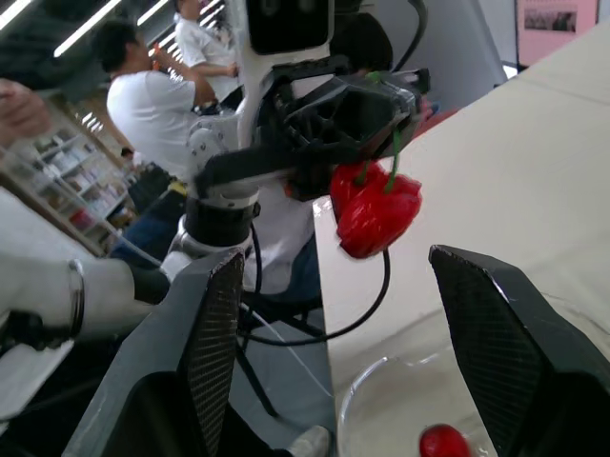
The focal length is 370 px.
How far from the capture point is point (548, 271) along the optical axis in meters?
0.301

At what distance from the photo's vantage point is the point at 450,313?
0.095 m

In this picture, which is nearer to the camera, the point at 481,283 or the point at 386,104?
the point at 481,283

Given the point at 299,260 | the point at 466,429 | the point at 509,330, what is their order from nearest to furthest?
1. the point at 509,330
2. the point at 466,429
3. the point at 299,260

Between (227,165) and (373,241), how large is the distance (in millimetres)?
82

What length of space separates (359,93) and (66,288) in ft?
0.854

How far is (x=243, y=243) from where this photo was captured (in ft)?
1.152

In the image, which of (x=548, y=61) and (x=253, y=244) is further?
(x=548, y=61)

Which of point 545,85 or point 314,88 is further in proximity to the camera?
point 545,85

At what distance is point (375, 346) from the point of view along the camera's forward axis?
350mm

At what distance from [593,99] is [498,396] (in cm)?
51.2

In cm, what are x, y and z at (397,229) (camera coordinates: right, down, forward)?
(2.8, 0.1, 11.5)

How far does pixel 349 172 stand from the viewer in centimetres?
12.8

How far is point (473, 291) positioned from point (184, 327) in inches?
2.32

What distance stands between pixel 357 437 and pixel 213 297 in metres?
0.268

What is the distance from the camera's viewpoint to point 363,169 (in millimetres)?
125

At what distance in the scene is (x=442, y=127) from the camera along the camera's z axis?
0.622m

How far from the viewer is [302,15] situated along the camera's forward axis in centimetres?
17.8

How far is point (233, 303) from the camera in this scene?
90 mm

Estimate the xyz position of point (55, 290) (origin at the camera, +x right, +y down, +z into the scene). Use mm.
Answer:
(-180, 45, 265)

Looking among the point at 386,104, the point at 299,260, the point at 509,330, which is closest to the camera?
the point at 509,330

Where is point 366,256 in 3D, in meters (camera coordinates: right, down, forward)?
(0.019, 0.009, 0.121)

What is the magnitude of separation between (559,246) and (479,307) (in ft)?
0.972
